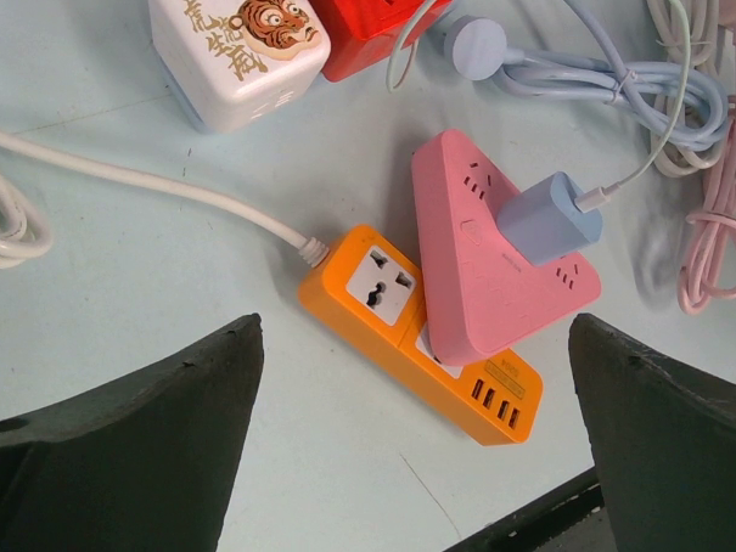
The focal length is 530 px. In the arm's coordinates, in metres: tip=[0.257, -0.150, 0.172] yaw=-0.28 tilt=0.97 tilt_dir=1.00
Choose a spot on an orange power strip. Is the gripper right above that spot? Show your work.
Orange power strip: pixel (361, 291)
Spot straight below the gripper: (316, 308)
Error right in the picture ≈ 0.022 m
Error up in the picture ≈ 0.010 m
Picture right, in the arm's axes = (cos(yaw), sin(yaw)) = (cos(-0.28), sin(-0.28)) = (0.961, -0.276)
Picture up, in the arm's axes = (-sin(yaw), cos(yaw)) = (0.276, 0.961)
Move = error right × picture right + error up × picture up = 0.022 × (0.961, -0.276) + 0.010 × (0.276, 0.961) = (0.024, 0.004) m
Goal = tip + move = (0.257, -0.150) + (0.024, 0.004) = (0.281, -0.146) m
Length of the move = √(0.024² + 0.004²) = 0.024 m
Lined up (within 0.02 m)? 0.024 ≥ 0.02, so no
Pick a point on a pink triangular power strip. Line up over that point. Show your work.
Pink triangular power strip: pixel (494, 297)
Spot straight below the gripper: (316, 308)
Error right in the picture ≈ 0.092 m
Error up in the picture ≈ 0.006 m
Picture right, in the arm's axes = (cos(yaw), sin(yaw)) = (cos(-0.28), sin(-0.28)) = (0.961, -0.276)
Picture up, in the arm's axes = (-sin(yaw), cos(yaw)) = (0.276, 0.961)
Move = error right × picture right + error up × picture up = 0.092 × (0.961, -0.276) + 0.006 × (0.276, 0.961) = (0.090, -0.020) m
Goal = tip + move = (0.257, -0.150) + (0.090, -0.020) = (0.347, -0.170) m
Length of the move = √(0.090² + (-0.020)²) = 0.092 m
Already lined up (within 0.02 m)? 0.092 ≥ 0.02, so no
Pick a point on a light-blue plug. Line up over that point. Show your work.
Light-blue plug: pixel (548, 229)
Spot straight below the gripper: (316, 308)
Error right in the picture ≈ 0.120 m
Error up in the picture ≈ 0.043 m
Picture right, in the arm's axes = (cos(yaw), sin(yaw)) = (cos(-0.28), sin(-0.28)) = (0.961, -0.276)
Picture up, in the arm's axes = (-sin(yaw), cos(yaw)) = (0.276, 0.961)
Move = error right × picture right + error up × picture up = 0.120 × (0.961, -0.276) + 0.043 × (0.276, 0.961) = (0.127, 0.008) m
Goal = tip + move = (0.257, -0.150) + (0.127, 0.008) = (0.384, -0.142) m
Length of the move = √(0.127² + 0.008²) = 0.127 m
Already lined up (within 0.02 m)? 0.127 ≥ 0.02, so no
